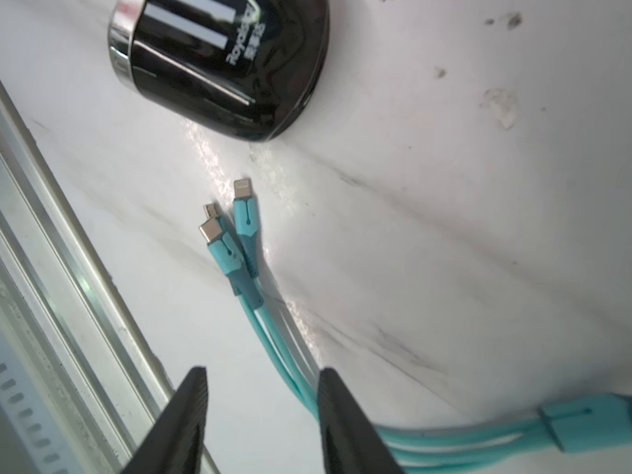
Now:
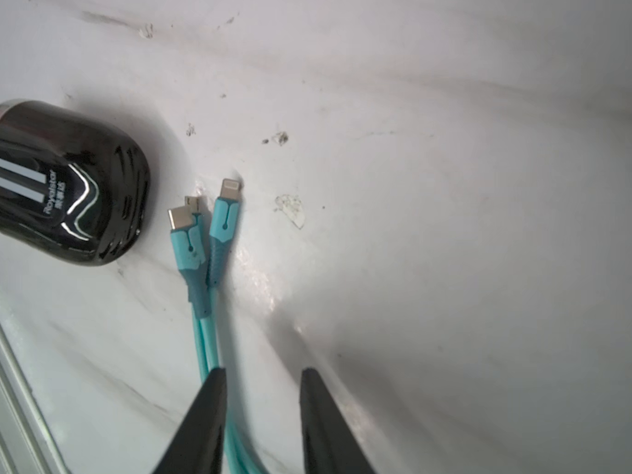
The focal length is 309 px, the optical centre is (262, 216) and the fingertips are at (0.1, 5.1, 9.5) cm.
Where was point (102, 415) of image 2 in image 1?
[205, 308]
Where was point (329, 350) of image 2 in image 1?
[505, 257]
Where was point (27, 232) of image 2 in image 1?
[190, 88]
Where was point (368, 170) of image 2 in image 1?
[614, 71]
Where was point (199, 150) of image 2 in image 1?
[393, 22]
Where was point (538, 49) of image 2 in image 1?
out of view
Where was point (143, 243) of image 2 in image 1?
[293, 128]
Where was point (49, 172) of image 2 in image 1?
[243, 7]
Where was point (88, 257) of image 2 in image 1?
[261, 131]
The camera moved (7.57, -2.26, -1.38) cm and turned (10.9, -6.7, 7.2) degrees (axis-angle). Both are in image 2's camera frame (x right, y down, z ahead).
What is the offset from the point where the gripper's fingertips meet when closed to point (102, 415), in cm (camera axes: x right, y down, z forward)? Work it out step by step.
In image 1: (205, 308)
Lens distortion: small
Corrected for the turn = (205, 308) rotated by (-10.9, 6.7, -7.2) degrees = (255, 380)
Shift in x = 255 - 102 = 153 px
Pixels from centre = 255 - 262 = -7 px
Depth = (focal length · move right - pixels from centre · move ahead) / shift = (309 · 7.57 - (-7) · (-1.38)) / 153 = (2339.13 - 9.66) / 153 = 2329.47 / 153 = 15.2 cm
Right of the camera ≈ -7.9 cm
Down from the camera ≈ 9.2 cm
From the fingertips = (right, down, depth) - fingertips = (-7.9, 9.2, 15.2) - (0.1, 5.1, 9.5) = (-8.0, 4.1, 5.7) cm
Would closing now pinch that exact spot? no
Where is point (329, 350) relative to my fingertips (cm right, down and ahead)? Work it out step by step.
In image 1: (505, 257)
Lens distortion: small
Corrected for the turn = (505, 257) rotated by (-10.9, 6.7, -7.2) degrees = (589, 289)
Shift in x = 589 - 329 = 260 px
Pixels from centre = 589 - 262 = 327 px
Depth = (focal length · move right - pixels from centre · move ahead) / shift = (309 · 7.57 - 327 · (-1.38)) / 260 = (2339.13 - (-451.26)) / 260 = 2790.39 / 260 = 10.7 cm
Right of the camera ≈ 2.3 cm
Down from the camera ≈ 4.3 cm
From the fingertips = (right, down, depth) - fingertips = (2.3, 4.3, 10.7) - (0.1, 5.1, 9.5) = (2.2, -0.8, 1.2) cm
Would closing now pinch that exact spot? maybe
